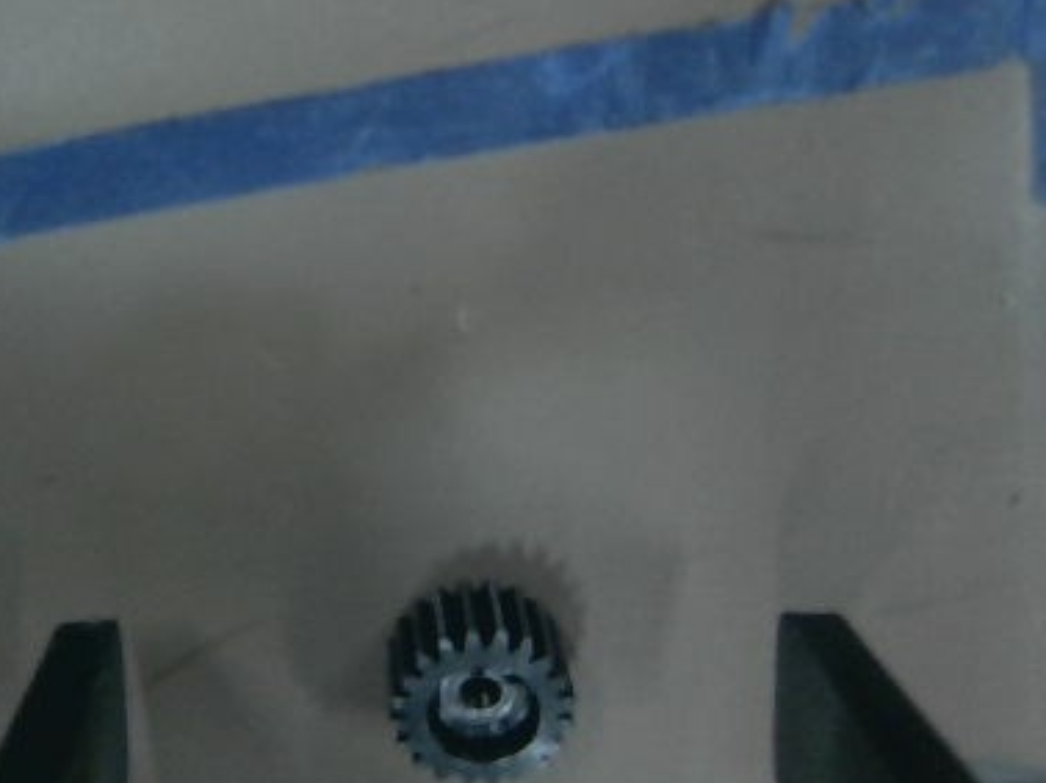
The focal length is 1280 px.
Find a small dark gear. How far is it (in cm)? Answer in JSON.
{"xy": [477, 654], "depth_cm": 15.0}
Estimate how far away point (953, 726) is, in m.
0.164
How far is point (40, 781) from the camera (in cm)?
11.6
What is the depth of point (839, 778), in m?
0.129
